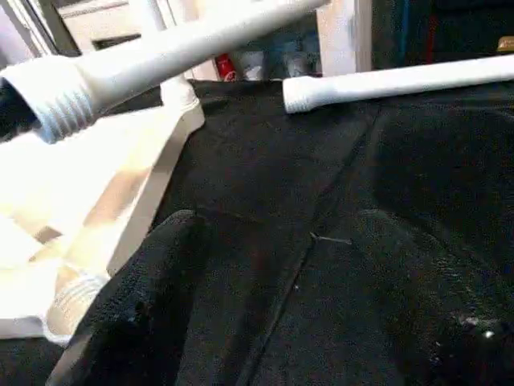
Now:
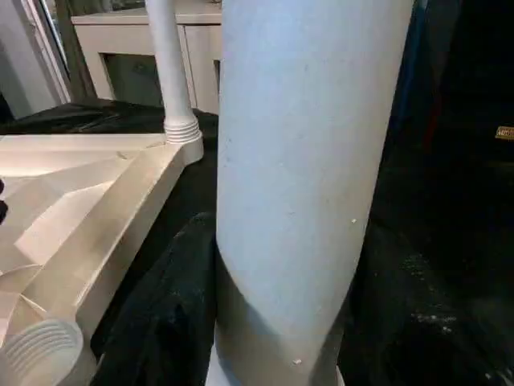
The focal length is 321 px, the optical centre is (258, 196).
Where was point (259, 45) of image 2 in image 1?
out of view
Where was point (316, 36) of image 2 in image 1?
out of view
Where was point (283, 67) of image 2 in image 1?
out of view
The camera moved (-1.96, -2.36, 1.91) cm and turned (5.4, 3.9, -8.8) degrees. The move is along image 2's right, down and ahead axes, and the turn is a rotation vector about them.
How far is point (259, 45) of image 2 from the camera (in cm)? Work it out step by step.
Match in image 1: out of view, so can't triangulate
Estimated depth ≈ 6.4 cm
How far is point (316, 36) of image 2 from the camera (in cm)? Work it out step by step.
Match in image 1: out of view, so can't triangulate
Estimated depth ≈ 6.0 cm
